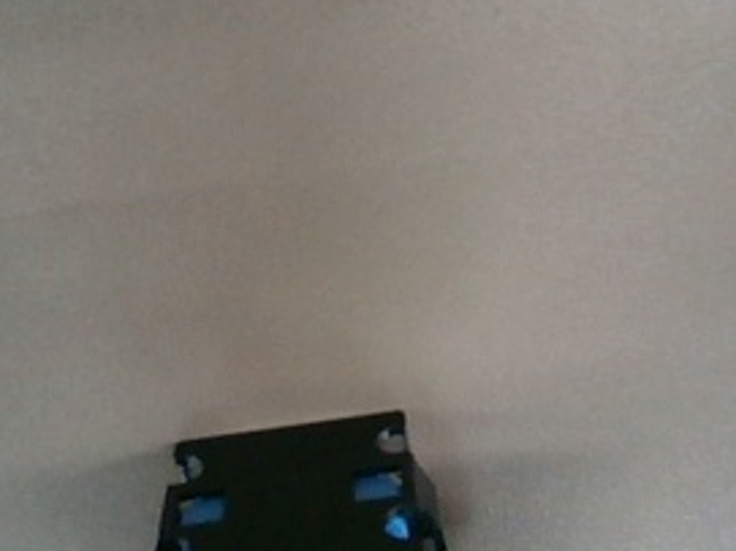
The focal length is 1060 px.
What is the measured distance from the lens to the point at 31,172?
12.3 cm

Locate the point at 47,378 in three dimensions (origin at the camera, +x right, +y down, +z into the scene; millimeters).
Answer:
(-42, 13, 138)

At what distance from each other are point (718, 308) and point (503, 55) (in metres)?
0.048

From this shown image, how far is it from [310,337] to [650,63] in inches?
2.15

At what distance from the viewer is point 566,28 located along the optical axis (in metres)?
0.118

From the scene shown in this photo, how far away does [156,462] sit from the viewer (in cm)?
14.7

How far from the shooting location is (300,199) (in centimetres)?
12.7

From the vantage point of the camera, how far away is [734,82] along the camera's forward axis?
0.123 meters

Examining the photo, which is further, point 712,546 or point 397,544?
point 712,546

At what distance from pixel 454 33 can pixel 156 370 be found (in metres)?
0.059

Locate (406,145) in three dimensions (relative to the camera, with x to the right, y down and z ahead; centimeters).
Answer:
(0.5, -1.5, 12.4)

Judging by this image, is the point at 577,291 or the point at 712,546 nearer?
the point at 577,291

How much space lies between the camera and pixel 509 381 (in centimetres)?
14.4

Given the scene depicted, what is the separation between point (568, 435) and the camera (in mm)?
150

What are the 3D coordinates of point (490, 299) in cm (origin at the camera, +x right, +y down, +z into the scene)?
(1.6, 0.3, 13.7)

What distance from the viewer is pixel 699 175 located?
0.424 feet

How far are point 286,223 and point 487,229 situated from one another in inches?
0.98

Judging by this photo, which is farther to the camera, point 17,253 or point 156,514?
point 156,514

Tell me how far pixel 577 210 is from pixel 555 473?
44 mm

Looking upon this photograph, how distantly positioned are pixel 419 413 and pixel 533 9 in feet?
0.190

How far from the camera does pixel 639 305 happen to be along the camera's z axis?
13.9 centimetres
